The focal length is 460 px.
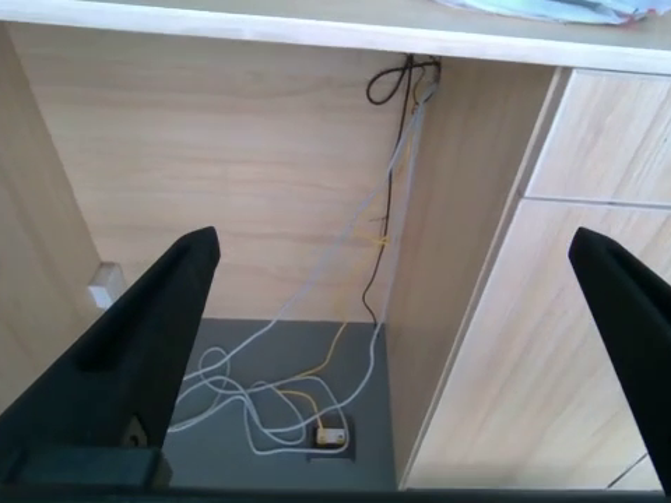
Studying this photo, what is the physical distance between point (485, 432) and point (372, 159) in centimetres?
57.8

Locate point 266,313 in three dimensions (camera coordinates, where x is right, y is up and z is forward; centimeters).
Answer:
(-19.2, -18.0, 134.6)

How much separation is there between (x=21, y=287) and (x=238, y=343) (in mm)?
533

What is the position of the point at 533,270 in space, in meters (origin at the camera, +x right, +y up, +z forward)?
(0.223, -0.022, 0.509)

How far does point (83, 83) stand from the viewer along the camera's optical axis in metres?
0.894

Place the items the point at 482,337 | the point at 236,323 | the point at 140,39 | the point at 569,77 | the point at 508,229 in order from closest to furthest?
the point at 569,77 < the point at 508,229 < the point at 482,337 < the point at 140,39 < the point at 236,323

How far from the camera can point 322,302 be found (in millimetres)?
1306

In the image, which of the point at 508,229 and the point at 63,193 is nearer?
the point at 508,229

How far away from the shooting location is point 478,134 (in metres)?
0.574

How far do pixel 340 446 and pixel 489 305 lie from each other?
708mm

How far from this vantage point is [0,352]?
0.873 meters

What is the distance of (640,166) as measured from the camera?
0.413 metres

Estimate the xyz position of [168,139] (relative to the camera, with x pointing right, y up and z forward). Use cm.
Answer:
(-33.4, 22.6, 97.0)

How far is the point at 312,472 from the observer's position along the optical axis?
107.5cm

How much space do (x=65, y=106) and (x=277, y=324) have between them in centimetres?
72.3

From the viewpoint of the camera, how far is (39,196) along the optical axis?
942mm

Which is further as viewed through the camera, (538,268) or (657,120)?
(538,268)

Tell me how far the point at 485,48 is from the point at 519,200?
161 millimetres

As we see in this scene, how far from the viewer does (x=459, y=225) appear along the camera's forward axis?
2.078 ft

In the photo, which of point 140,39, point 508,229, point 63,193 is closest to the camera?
point 508,229

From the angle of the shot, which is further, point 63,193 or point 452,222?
point 63,193

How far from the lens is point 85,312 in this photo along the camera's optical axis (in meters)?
1.139

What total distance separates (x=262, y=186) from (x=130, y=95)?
0.303m
